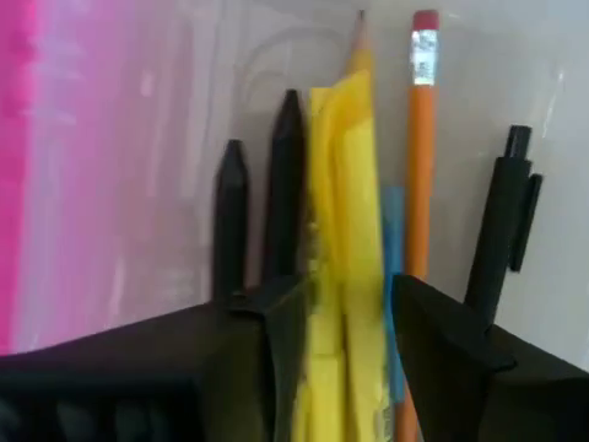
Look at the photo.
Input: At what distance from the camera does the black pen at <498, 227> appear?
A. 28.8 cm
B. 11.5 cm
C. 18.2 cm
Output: B
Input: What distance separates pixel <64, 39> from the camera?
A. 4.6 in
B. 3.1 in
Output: A
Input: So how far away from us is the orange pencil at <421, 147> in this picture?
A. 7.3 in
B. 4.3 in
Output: B
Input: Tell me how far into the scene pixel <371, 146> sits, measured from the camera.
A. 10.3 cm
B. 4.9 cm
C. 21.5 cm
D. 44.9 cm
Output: A
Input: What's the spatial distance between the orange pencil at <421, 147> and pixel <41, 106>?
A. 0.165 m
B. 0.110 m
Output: B
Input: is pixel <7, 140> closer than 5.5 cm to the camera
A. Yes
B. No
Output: B
